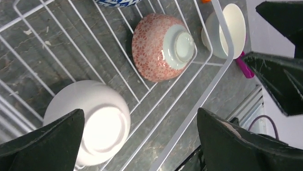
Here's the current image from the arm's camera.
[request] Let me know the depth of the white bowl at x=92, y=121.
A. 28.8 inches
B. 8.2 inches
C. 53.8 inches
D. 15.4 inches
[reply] B. 8.2 inches
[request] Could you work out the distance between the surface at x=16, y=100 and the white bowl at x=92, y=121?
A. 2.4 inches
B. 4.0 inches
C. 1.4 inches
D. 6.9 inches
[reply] B. 4.0 inches
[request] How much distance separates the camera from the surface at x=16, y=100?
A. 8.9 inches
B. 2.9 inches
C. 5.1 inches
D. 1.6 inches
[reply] A. 8.9 inches
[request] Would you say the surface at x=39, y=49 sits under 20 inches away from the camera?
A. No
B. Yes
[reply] B. Yes
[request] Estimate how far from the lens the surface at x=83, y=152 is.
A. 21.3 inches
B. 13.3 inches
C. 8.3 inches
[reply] C. 8.3 inches
